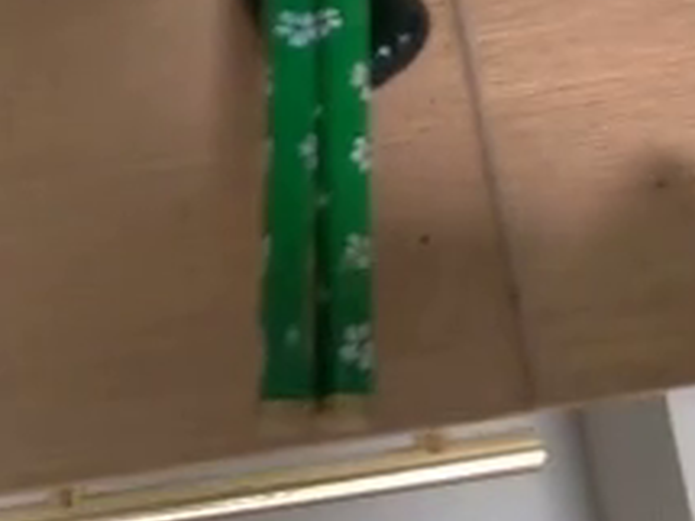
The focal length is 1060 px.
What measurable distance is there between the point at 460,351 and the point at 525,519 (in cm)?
40.6

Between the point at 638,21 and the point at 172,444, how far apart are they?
0.100m

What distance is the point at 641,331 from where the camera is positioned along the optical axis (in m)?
0.163

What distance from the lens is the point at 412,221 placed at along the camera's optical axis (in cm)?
16.3

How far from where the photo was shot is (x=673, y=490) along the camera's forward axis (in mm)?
441

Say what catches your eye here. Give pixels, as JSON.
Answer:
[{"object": "closed drawer", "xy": [250, 493]}]

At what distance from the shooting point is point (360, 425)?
0.155 m

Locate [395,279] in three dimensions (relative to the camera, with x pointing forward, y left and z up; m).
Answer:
(0.161, -0.007, -0.003)

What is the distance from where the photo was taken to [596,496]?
0.546 m

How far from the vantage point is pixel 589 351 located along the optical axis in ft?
0.530

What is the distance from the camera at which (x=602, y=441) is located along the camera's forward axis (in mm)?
529

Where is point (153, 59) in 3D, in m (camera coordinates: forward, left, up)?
(0.168, 0.032, 0.032)

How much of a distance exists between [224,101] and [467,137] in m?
0.038

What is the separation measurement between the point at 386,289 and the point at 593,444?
0.406 meters

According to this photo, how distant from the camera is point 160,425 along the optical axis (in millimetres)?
155
